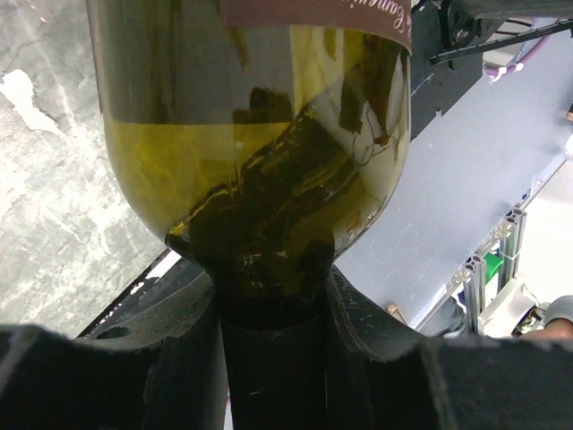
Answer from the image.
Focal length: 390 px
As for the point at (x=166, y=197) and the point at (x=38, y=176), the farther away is the point at (x=38, y=176).
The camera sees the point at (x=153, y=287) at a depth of 27.9 cm.
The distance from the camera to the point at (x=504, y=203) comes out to 66.3 cm.
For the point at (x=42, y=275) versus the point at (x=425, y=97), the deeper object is the point at (x=425, y=97).
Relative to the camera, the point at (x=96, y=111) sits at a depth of 19.9 cm.
